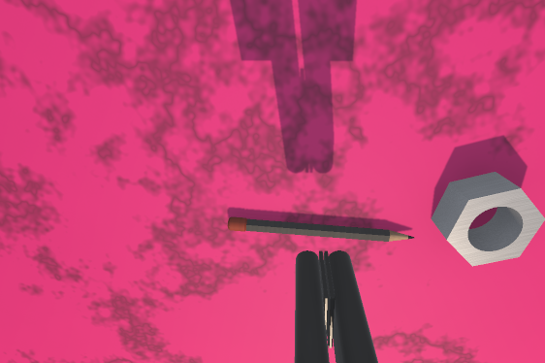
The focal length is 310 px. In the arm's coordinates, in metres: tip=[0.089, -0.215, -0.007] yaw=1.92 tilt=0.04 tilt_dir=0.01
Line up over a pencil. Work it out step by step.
Pencil: pixel (314, 230)
Where the gripper would land: (317, 220)
Offset right in the image ≈ -0.002 m
Offset up in the image ≈ -0.002 m
Image right, in the arm's axes = (cos(yaw), sin(yaw)) = (cos(1.92), sin(1.92)) = (-0.342, 0.940)
Image up, in the arm's axes = (-sin(yaw), cos(yaw)) = (-0.940, -0.342)
Move = offset right * image right + offset up * image up = -0.002 * (-0.342, 0.940) + (-0.002) * (-0.940, -0.342) = (0.003, -0.001) m
Goal = tip + move = (0.089, -0.215) + (0.003, -0.001) = (0.092, -0.216) m
Length of the move = sqrt(0.003^2 + (-0.001)^2) = 0.003 m
Already lined up (within 0.02 m)? 0.003 < 0.02, so yes
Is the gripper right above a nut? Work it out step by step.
Nut: pixel (496, 231)
Where the gripper would land: (317, 220)
Offset right in the image ≈ 0.092 m
Offset up in the image ≈ -0.002 m
Image right, in the arm's axes = (cos(yaw), sin(yaw)) = (cos(1.92), sin(1.92)) = (-0.342, 0.940)
Image up, in the arm's axes = (-sin(yaw), cos(yaw)) = (-0.940, -0.342)
Move = offset right * image right + offset up * image up = 0.092 * (-0.342, 0.940) + (-0.002) * (-0.940, -0.342) = (-0.030, 0.087) m
Goal = tip + move = (0.089, -0.215) + (-0.030, 0.087) = (0.059, -0.128) m
Length of the move = sqrt((-0.030)^2 + 0.087^2) = 0.092 m
Lined up (within 0.02 m)? 0.092 >= 0.02, so no
